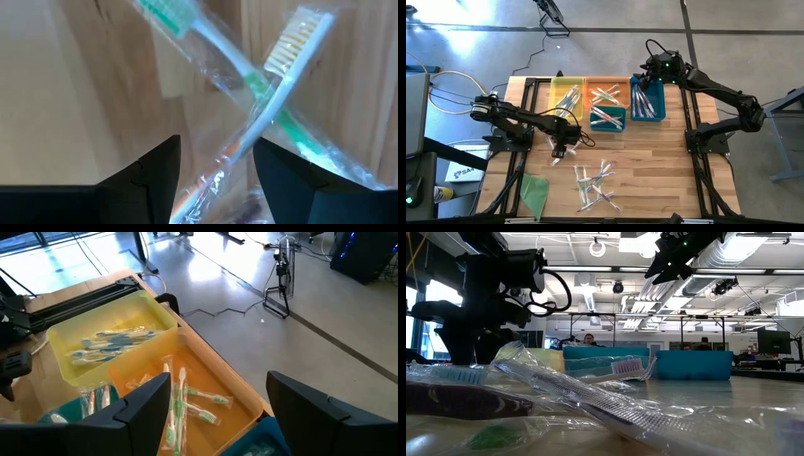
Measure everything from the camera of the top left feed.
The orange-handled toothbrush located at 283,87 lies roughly five centimetres from the fingertips.
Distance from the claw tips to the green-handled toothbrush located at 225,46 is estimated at five centimetres.
